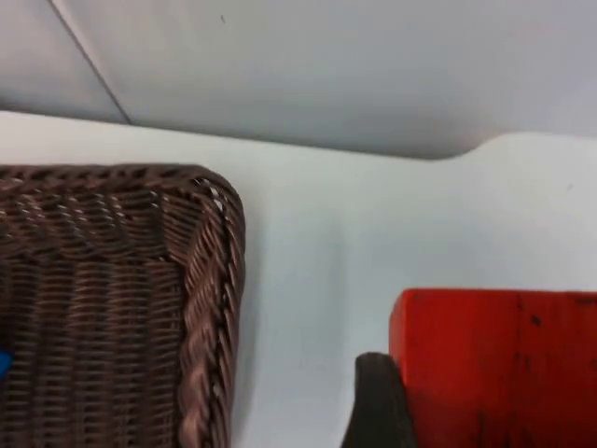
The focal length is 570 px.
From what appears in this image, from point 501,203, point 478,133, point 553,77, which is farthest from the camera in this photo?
point 478,133

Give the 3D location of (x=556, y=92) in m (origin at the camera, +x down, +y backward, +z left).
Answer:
(-0.086, -0.336, -0.152)

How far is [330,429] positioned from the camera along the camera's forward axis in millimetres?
319

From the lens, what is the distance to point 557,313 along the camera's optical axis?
0.325ft

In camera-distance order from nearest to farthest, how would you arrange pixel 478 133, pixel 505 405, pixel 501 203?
pixel 505 405 < pixel 501 203 < pixel 478 133

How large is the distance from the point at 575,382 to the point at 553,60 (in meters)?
0.264

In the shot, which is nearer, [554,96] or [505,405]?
[505,405]

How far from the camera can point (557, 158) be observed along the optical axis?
36.3 cm

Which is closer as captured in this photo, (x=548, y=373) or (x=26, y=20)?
(x=548, y=373)

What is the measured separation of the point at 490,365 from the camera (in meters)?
0.098

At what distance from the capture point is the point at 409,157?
1.380ft

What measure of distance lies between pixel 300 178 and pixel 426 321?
0.926 ft

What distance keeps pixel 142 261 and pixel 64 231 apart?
0.156 feet

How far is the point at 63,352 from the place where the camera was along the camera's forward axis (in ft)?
1.099

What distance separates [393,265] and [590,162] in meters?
0.140

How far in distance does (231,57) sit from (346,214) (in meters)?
0.123

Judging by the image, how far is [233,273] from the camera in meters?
0.284

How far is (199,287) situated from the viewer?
31.1 cm

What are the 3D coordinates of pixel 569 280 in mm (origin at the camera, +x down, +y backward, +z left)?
(24, -335, -159)

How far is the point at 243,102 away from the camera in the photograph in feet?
1.317

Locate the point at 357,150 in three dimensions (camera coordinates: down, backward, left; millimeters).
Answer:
(-67, -427, -45)

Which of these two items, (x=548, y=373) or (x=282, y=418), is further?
(x=282, y=418)

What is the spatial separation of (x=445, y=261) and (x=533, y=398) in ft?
0.840
